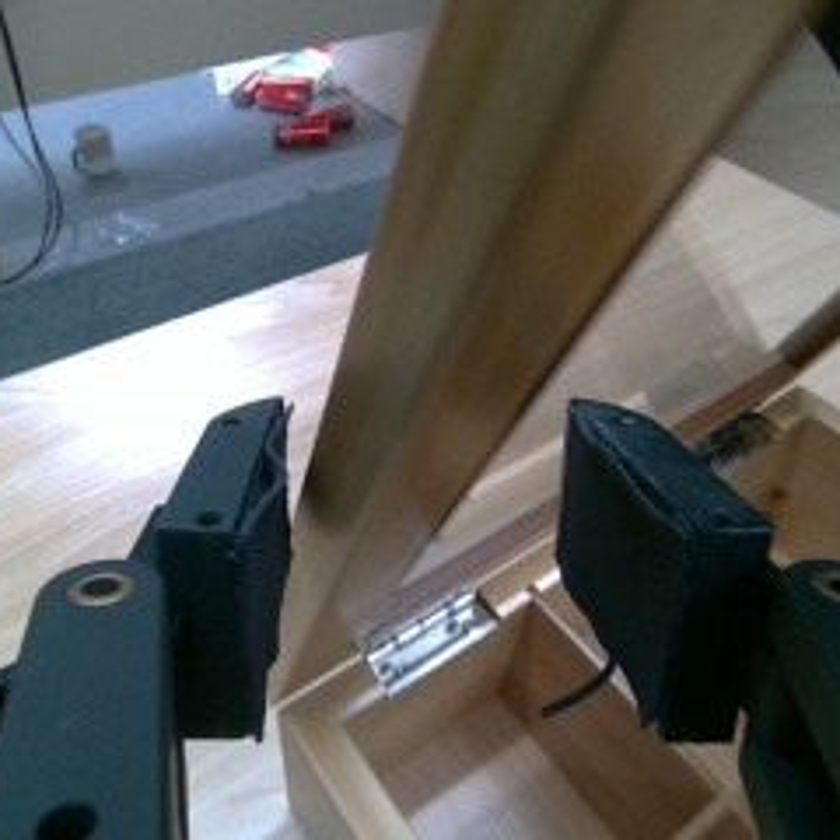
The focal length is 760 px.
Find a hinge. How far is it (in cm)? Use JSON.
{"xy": [456, 621], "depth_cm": 21.6}
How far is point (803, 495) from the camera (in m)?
0.291
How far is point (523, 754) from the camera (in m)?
0.255
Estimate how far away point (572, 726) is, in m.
0.233
